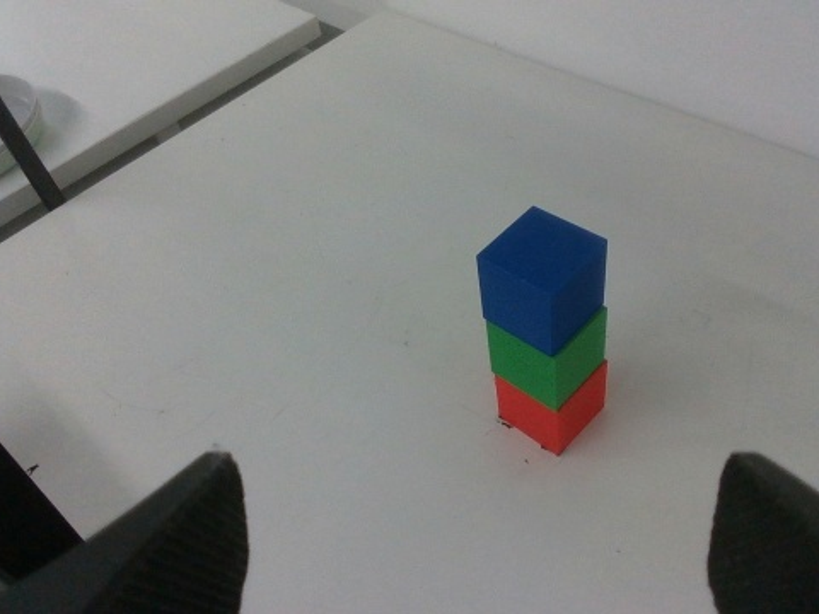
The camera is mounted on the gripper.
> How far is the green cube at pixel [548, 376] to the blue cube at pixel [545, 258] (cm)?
7.2
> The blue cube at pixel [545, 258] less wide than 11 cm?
Yep
